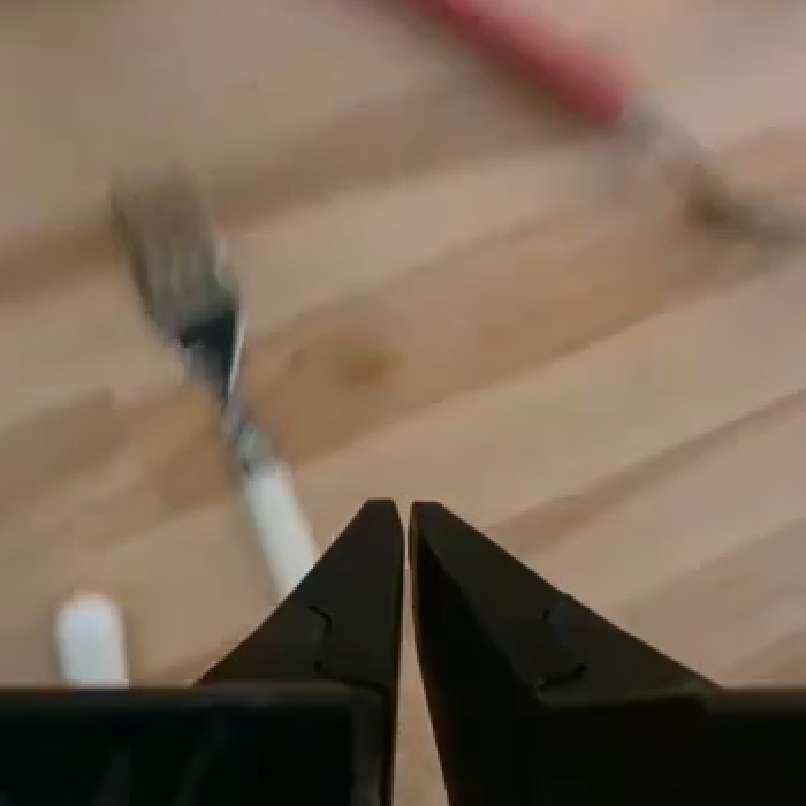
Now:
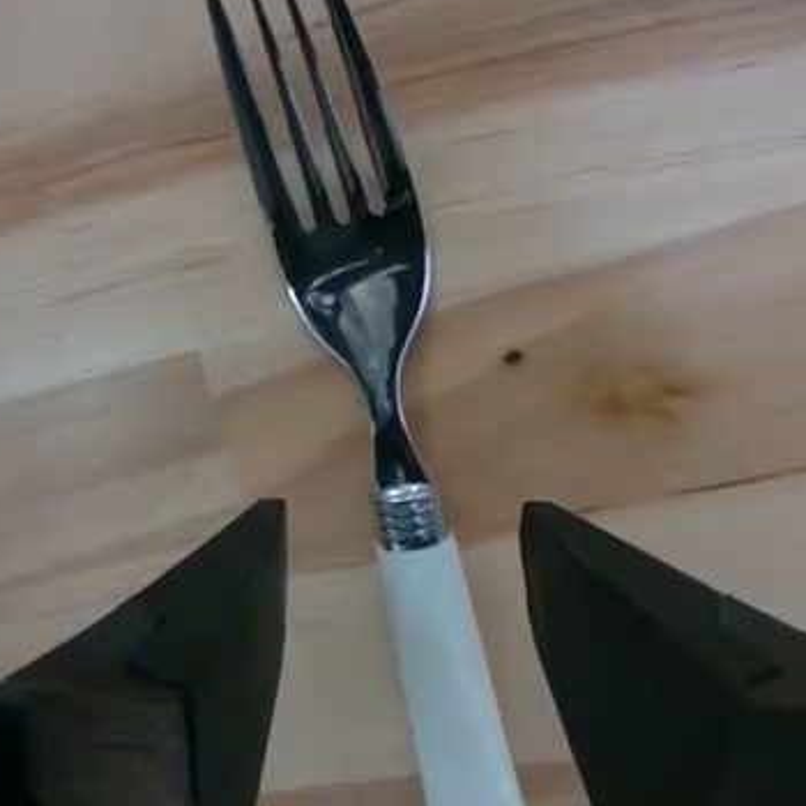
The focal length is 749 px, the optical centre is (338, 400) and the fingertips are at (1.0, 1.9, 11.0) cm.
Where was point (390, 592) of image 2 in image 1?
[252, 509]
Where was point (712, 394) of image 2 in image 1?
[402, 363]
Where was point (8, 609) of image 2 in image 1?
out of view
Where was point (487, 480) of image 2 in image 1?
[292, 432]
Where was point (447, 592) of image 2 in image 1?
[284, 500]
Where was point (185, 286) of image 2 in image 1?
[91, 348]
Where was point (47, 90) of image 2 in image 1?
out of view
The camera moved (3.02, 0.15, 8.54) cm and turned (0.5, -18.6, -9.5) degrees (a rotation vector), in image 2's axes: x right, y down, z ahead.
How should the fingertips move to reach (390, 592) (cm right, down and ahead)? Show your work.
Same point in image 1: (252, 509)
Lens distortion: small
With the camera's turn undone = (252, 509) rotated by (-0.5, 18.6, 9.5) degrees = (479, 522)
Parallax in x = 479 − 390 = 89 px
Pixels from centre = 479 − 338 = 141 px
Depth = (focal length × move right − pixels from centre × move ahead) ÷ parallax = (749 × 3.02 − 141 × 8.54) ÷ 89 = (2261.98 − 1204.14) ÷ 89 = 1057.84 ÷ 89 = 11.9 cm
Right of the camera = (x − centre x) × depth ÷ focal length = (390 − 338) × 11.9 ÷ 749 = 0.8 cm
Down from the camera = (y − centre y) × depth ÷ focal length = (592 − 400) × 11.9 ÷ 749 = 3.1 cm
Offset = (right, down, depth) − fingertips = (0.8, 3.1, 11.9) − (1.0, 1.9, 11.0) = (-0.2, 1.2, 0.9) cm
Between the fingers? maybe
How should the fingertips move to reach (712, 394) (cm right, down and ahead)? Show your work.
Same point in image 1: (402, 363)
Lens distortion: small
With the camera's turn undone = (402, 363) rotated by (-0.5, 18.6, 9.5) degrees = (668, 400)
Parallax in x = 668 − 712 = -44 px
Pixels from centre = 668 − 338 = 330 px
Depth = (focal length × move right − pixels from centre × move ahead) ÷ parallax = (749 × 3.02 − 330 × 8.54) ÷ (-44) = (2261.98 − 2818.2) ÷ (-44) = -556.22 ÷ (-44) = 12.6 cm
Right of the camera = (x − centre x) × depth ÷ focal length = (712 − 338) × 12.6 ÷ 749 = 6.3 cm
Down from the camera = (y − centre y) × depth ÷ focal length = (394 − 400) × 12.6 ÷ 749 = -0.1 cm
Offset = (right, down, depth) − fingertips = (6.3, -0.1, 12.6) − (1.0, 1.9, 11.0) = (5.3, -2.0, 1.6) cm
Between the fingers? no
